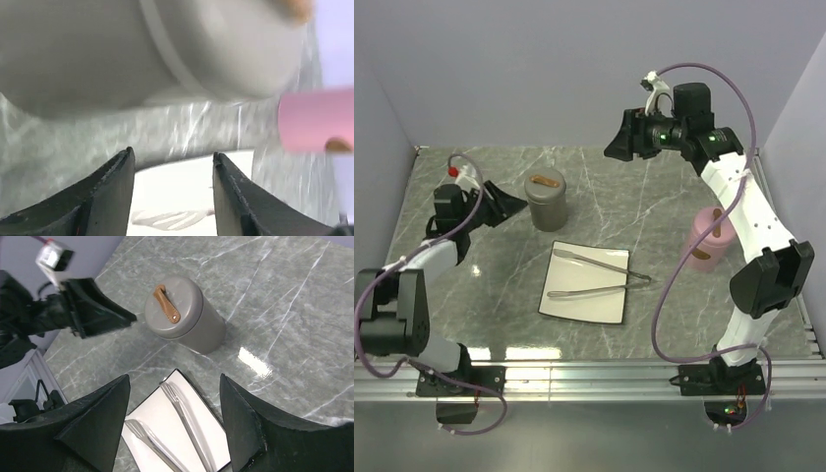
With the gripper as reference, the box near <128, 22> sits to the left.
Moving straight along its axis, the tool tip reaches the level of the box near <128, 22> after 3.1cm.
